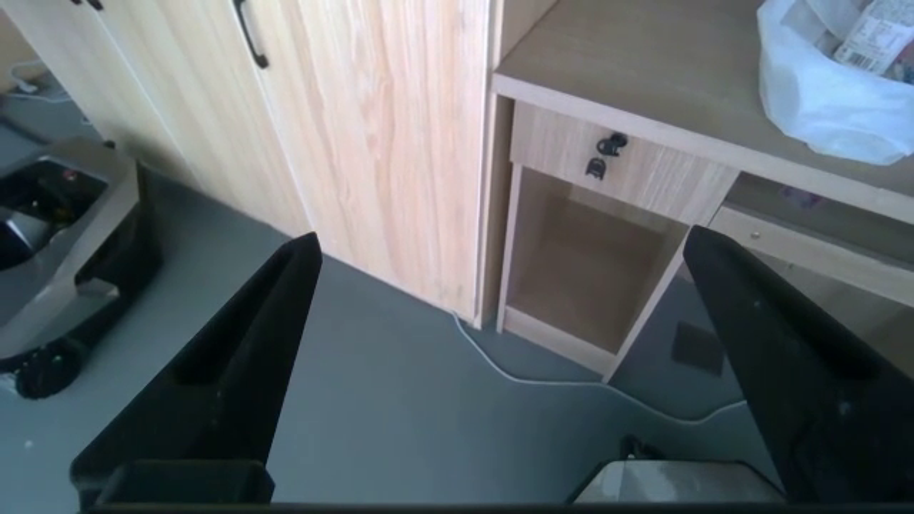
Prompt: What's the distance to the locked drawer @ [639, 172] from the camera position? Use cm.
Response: Roughly 62.9 cm.

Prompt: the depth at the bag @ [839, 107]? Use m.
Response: The bag @ [839, 107] sits about 0.494 m away.

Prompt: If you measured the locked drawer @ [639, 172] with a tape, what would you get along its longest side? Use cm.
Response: Around 28.6 cm long.

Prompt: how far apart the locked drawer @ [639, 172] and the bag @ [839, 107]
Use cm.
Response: About 21.0 cm apart.

